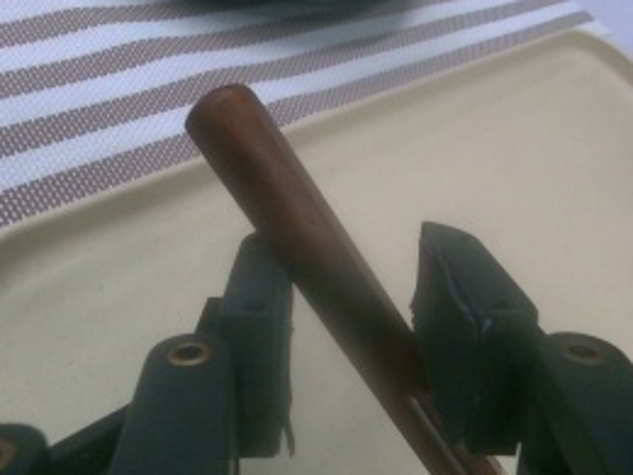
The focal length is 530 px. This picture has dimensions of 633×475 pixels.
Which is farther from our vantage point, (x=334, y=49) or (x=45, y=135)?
(x=334, y=49)

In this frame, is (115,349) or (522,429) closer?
(522,429)

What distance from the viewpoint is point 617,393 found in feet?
0.210

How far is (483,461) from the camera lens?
3.62 inches

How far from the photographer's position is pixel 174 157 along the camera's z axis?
179 millimetres

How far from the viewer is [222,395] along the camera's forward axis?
0.207 feet

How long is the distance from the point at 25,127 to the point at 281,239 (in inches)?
4.80

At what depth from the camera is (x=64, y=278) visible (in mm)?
140

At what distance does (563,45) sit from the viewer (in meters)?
0.317

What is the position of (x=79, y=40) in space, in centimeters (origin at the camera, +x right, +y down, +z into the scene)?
(-8.8, -7.3, 19.2)

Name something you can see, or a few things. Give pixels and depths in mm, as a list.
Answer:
- handle [300,205]: 85 mm

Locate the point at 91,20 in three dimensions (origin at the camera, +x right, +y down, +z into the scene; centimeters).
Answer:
(-8.6, -8.3, 19.9)

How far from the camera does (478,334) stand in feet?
0.244

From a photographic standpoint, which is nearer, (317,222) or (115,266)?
(317,222)

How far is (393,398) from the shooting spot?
0.305ft

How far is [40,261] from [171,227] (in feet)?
0.123

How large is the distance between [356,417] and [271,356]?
0.275 feet

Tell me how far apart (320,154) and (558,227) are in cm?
11.0
